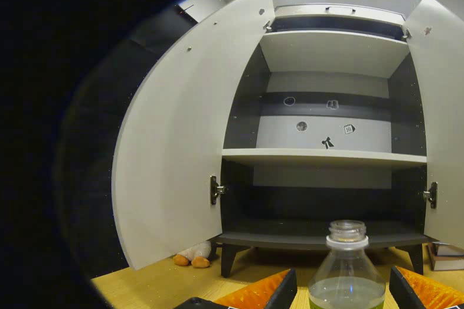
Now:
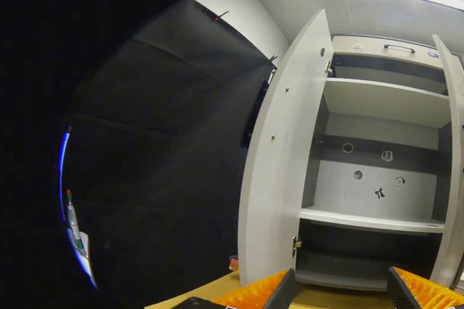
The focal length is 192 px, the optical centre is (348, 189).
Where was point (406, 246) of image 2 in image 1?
[367, 203]
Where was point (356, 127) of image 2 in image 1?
[298, 81]
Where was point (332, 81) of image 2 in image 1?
[271, 35]
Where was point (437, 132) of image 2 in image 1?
[387, 82]
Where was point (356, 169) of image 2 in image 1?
[300, 120]
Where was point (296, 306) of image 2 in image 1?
[237, 284]
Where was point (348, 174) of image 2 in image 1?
[290, 126]
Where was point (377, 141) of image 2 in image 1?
[321, 92]
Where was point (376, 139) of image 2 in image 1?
[320, 90]
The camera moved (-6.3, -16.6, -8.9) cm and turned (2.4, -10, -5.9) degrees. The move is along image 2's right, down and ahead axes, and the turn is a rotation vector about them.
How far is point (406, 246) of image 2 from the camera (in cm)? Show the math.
Match in image 1: (367, 203)
Lens distortion: too large to triangulate
Estimated depth ~ 72.0 cm
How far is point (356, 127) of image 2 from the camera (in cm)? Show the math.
Match in image 1: (298, 81)
Lens distortion: too large to triangulate
Estimated depth ~ 72.4 cm
